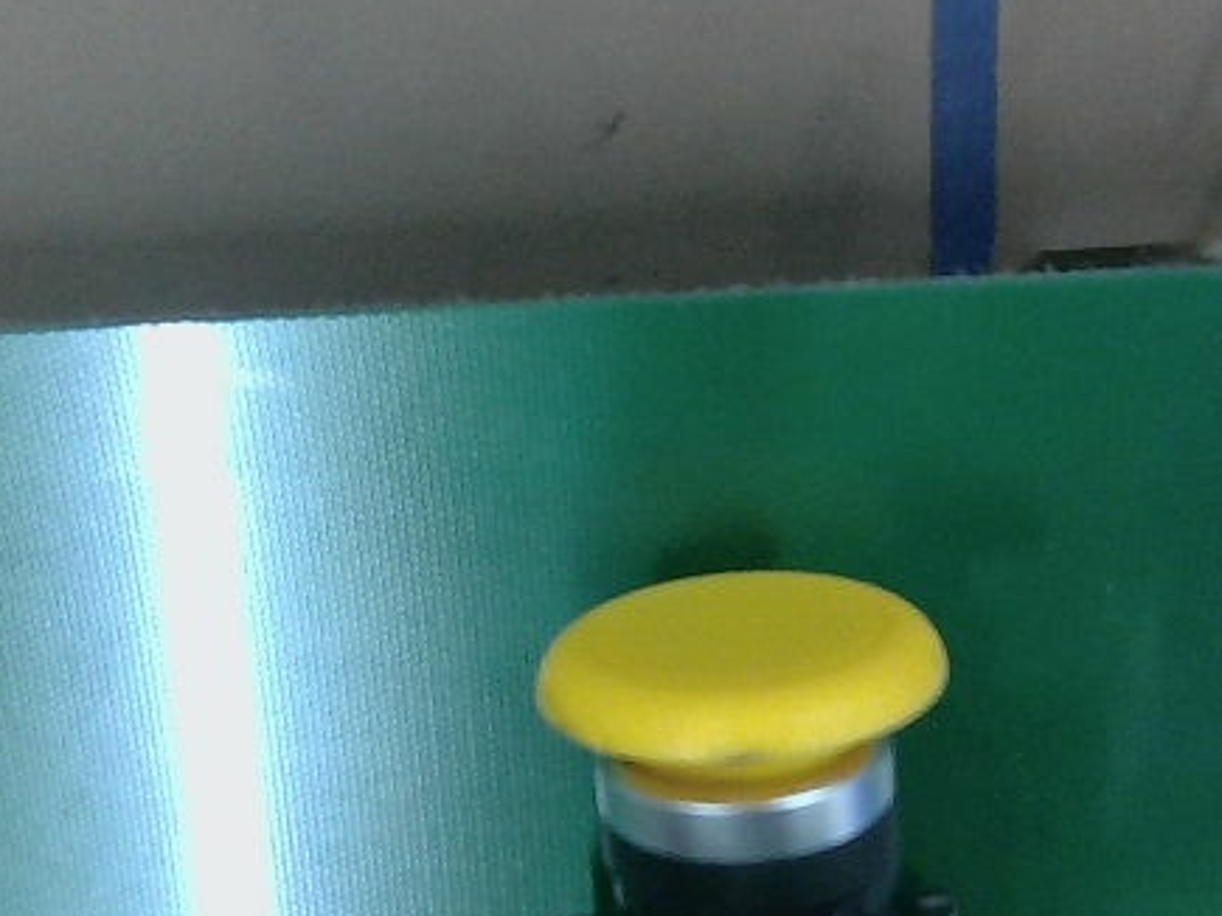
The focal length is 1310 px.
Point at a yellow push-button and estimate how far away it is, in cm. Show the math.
Position in the image: (748, 681)
Edges: (540, 681), (945, 681)
Size in pixels = 945 - 540 = 405 px
True size ≈ 4.1 cm
Distance = focal length * true size / size in pixels = 1310 * 4.1 / 405 = 13.3 cm
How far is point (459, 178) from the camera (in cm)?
21.3
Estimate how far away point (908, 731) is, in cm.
15.5
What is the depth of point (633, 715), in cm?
12.5
